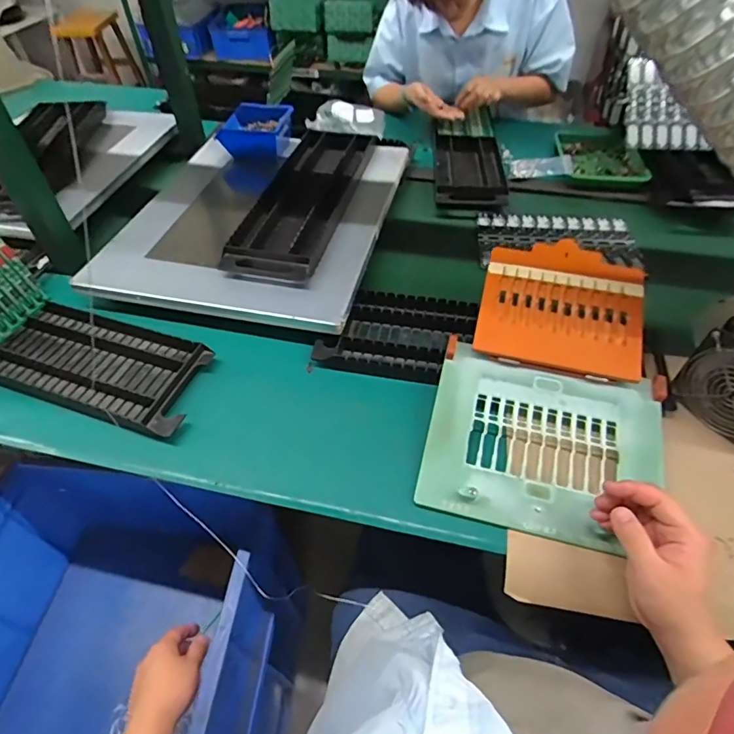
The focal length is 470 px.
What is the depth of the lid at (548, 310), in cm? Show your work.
Endpoints: (478, 314), (644, 314)
True span ≈ 21.8 cm
Span in pixels = 644 − 478 = 166 px
Distance = focal length × true span ÷ span in pixels = 470 × 21.8 ÷ 166 = 61.7 cm
